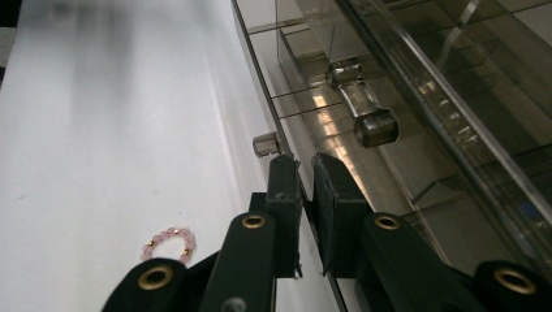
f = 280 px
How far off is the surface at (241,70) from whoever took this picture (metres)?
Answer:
Maybe 0.224 m.
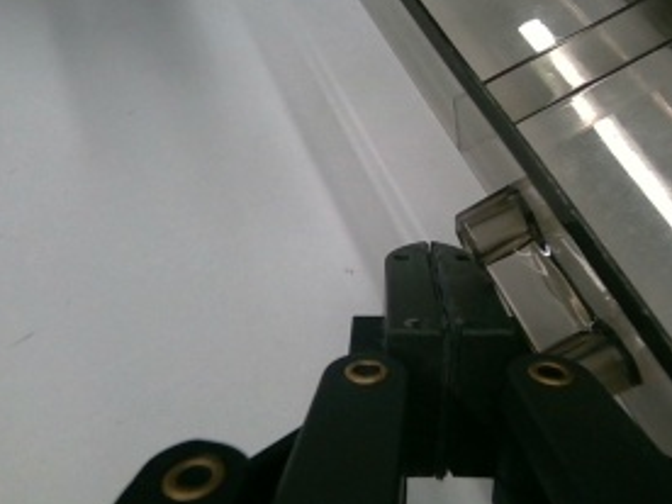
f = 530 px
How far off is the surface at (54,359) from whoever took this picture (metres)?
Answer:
Maybe 0.143 m.
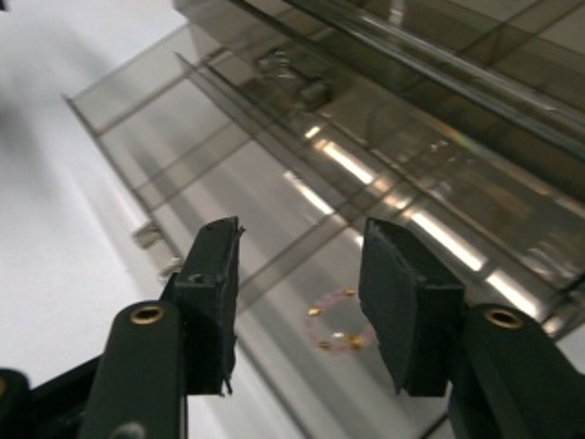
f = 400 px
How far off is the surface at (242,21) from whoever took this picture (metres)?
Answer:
Maybe 0.177 m.
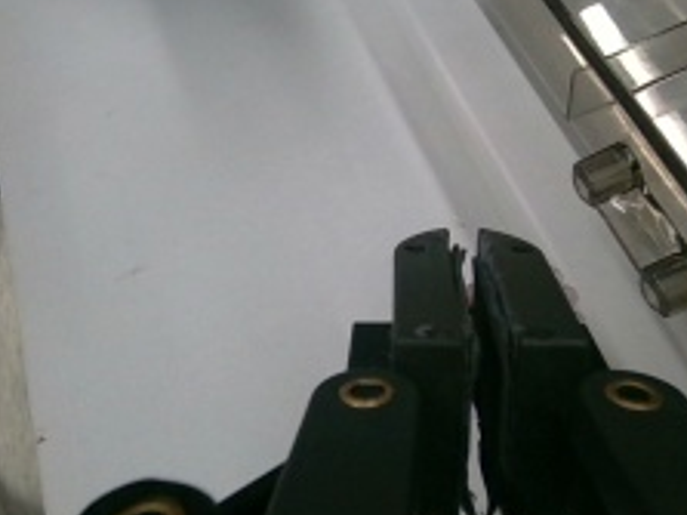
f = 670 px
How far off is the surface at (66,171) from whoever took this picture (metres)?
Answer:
Maybe 0.205 m.
